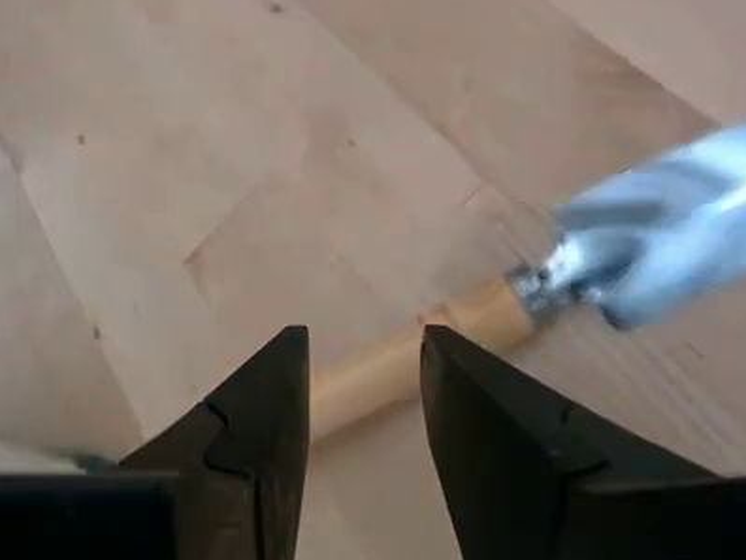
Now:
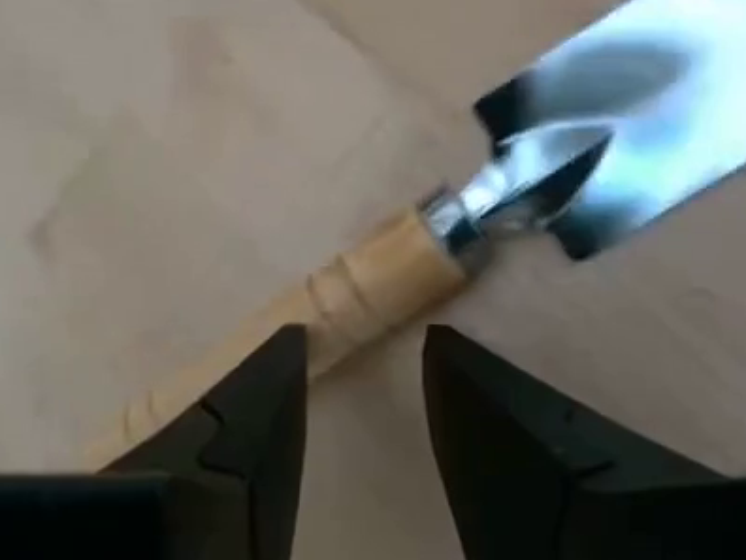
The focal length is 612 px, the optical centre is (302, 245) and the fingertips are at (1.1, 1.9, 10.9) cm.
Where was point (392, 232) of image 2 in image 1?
[484, 290]
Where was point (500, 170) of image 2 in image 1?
[568, 256]
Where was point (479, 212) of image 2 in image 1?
[551, 284]
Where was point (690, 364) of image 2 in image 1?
[690, 409]
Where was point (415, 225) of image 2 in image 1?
[502, 287]
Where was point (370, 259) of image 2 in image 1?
[466, 308]
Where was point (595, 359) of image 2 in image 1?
[625, 399]
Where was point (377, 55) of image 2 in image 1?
[474, 158]
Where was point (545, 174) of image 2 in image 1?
[595, 265]
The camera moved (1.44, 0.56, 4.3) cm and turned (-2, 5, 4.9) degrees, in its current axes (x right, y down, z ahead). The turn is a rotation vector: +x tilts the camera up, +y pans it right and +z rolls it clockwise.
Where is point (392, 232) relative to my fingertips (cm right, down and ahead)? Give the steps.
Same point in image 1: (484, 290)
Lens distortion: small
With the camera's turn undone = (484, 290) rotated by (2, -5, -4.9) degrees = (429, 255)
Parallax in x = 429 − 392 = 37 px
Pixels from centre = 429 − 302 = 127 px
Depth = (focal length × move right − pixels from centre × move ahead) / parallax = (612 × 1.44 − 127 × 4.3) / 37 = (881.28 − 546.1) / 37 = 335.18 / 37 = 9.1 cm
Right of the camera = (x − centre x) × depth / focal length = (392 − 302) × 9.1 / 612 = 1.3 cm
Down from the camera = (y − centre y) × depth / focal length = (232 − 245) × 9.1 / 612 = -0.2 cm
Offset = (right, down, depth) − fingertips = (1.3, -0.2, 9.1) − (1.1, 1.9, 10.9) = (0.2, -2.1, -1.8) cm
Between the fingers? no
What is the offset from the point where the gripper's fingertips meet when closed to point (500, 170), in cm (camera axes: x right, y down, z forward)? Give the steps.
Same point in image 1: (568, 256)
Lens distortion: small
With the camera's turn undone = (568, 256) rotated by (2, -5, -4.9) degrees = (506, 215)
Parallax in y = 215 − 170 = 45 px
Pixels from centre = 215 − 245 = -30 px
Depth = (focal length × move down − pixels from centre × move ahead) / parallax = (612 × 0.56 − (-30) × 4.3) / 45 = (342.72 − (-129)) / 45 = 471.72 / 45 = 10.5 cm
Right of the camera = (x − centre x) × depth / focal length = (500 − 302) × 10.5 / 612 = 3.4 cm
Down from the camera = (y − centre y) × depth / focal length = (170 − 245) × 10.5 / 612 = -1.3 cm
Offset = (right, down, depth) − fingertips = (3.4, -1.3, 10.5) − (1.1, 1.9, 10.9) = (2.3, -3.2, -0.4) cm
Between the fingers? no
